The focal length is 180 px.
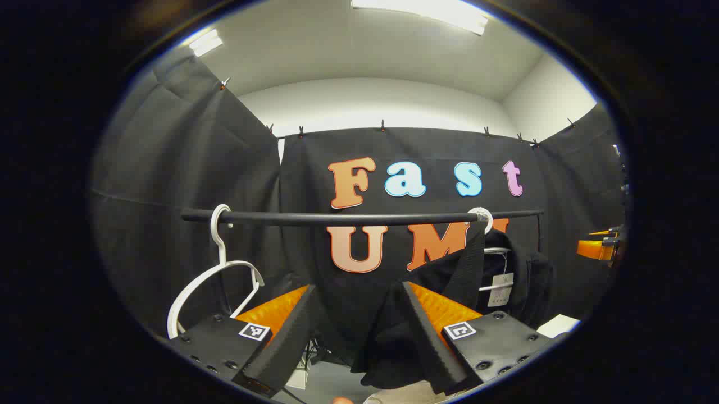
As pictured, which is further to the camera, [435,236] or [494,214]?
[435,236]

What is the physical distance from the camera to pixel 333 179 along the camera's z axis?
1.045 m

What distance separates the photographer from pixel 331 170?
1066mm

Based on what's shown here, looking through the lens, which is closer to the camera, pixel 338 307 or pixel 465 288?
pixel 465 288

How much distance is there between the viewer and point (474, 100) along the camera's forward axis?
154.7 cm

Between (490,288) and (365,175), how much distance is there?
0.891 metres

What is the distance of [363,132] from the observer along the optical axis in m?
1.157

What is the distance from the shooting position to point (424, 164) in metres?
1.038

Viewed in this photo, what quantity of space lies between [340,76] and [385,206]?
214.3cm

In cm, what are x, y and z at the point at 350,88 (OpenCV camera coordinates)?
(-9.9, -152.0, 172.0)

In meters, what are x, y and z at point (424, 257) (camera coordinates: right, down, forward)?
(0.344, 0.322, 0.869)

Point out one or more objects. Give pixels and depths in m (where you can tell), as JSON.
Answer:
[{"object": "black knitted garment", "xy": [449, 269], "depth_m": 0.317}, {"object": "empty white hanger", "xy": [216, 269]}, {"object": "thin black rail", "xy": [337, 218], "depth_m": 0.222}]

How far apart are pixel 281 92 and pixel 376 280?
2510 mm

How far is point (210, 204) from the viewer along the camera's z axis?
18.41 inches

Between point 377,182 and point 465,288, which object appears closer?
point 465,288

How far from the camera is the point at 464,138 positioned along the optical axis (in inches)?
40.43

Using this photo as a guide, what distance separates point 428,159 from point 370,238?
2.159 feet

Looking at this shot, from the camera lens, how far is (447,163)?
3.333ft
